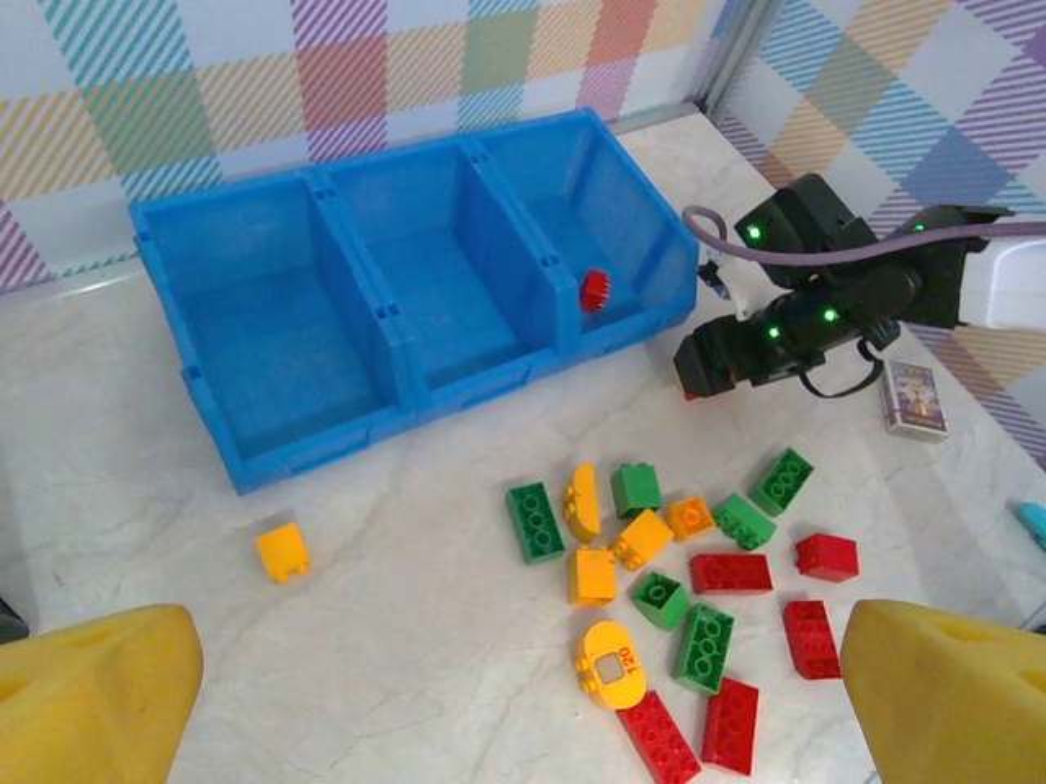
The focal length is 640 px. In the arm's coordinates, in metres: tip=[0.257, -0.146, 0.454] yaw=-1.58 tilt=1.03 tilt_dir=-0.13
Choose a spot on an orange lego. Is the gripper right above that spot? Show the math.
Orange lego: at (281, 547)
Where the gripper would land: (402, 762)
Gap right in the image: about -0.104 m
Gap up in the image: about 0.142 m
Image right, in the arm's axes = (cos(yaw), sin(yaw)) = (cos(-1.58), sin(-1.58)) = (-0.009, -1.000)
Image up, in the arm's axes = (-sin(yaw), cos(yaw)) = (1.000, -0.009)
Move = gap right * image right + gap up * image up = -0.104 * (-0.009, -1.000) + 0.142 * (1.000, -0.009) = (0.143, 0.103) m
Goal = tip + move = (0.257, -0.146) + (0.143, 0.103) = (0.400, -0.043) m
Distance to move = sqrt(0.143^2 + 0.103^2) = 0.176 m
Lined up (within 0.02 m)? 0.176 >= 0.02, so no
